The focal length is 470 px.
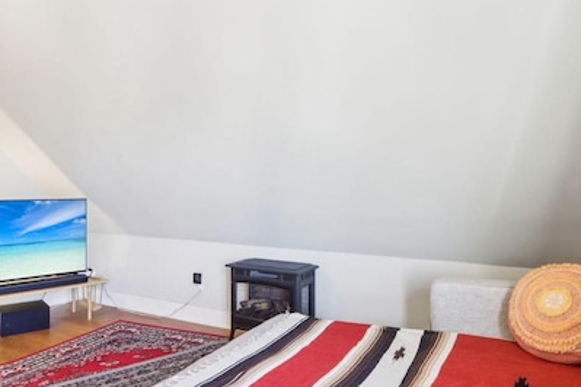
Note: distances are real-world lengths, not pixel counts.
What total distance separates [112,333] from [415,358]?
2.67 m

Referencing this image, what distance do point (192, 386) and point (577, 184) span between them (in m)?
2.03

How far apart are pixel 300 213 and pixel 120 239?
204cm

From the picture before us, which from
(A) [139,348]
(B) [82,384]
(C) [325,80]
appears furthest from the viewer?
(A) [139,348]

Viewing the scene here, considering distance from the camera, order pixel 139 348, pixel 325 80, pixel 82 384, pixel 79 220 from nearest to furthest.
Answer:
pixel 325 80, pixel 82 384, pixel 139 348, pixel 79 220

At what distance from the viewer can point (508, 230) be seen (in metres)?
2.74

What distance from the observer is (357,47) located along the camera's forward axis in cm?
212

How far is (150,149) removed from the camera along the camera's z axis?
3.23m

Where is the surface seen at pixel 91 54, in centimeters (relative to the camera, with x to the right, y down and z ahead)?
(-116, -81, 276)

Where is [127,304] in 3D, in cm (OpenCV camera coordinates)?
(-148, 101, 435)

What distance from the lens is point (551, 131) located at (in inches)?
84.0

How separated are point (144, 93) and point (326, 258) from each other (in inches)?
66.4

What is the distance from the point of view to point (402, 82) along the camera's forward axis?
2.18 meters

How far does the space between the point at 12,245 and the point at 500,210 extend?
11.6ft

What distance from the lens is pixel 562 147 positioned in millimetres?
2185

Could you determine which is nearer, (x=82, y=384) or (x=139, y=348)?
(x=82, y=384)

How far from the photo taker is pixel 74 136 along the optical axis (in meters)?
3.45

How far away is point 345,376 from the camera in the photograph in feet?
5.28

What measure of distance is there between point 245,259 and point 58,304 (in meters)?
2.02

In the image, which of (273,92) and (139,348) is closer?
(273,92)

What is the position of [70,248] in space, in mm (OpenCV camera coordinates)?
(-1850, 458, 4023)

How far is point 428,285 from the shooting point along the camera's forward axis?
3162 millimetres

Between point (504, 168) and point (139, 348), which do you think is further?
point (139, 348)
